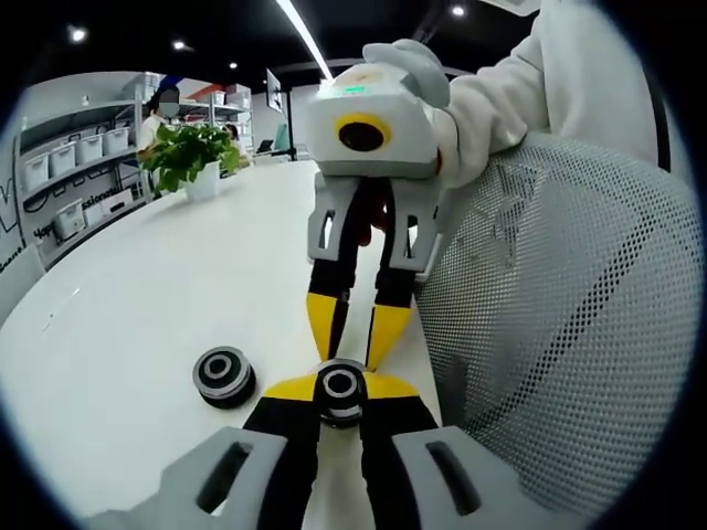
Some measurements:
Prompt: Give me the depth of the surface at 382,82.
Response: Roughly 9 centimetres.

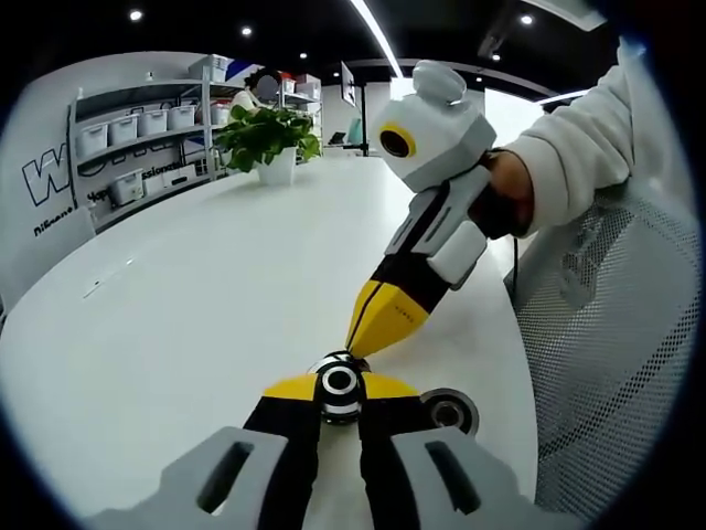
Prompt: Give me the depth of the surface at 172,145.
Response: Roughly 185 centimetres.

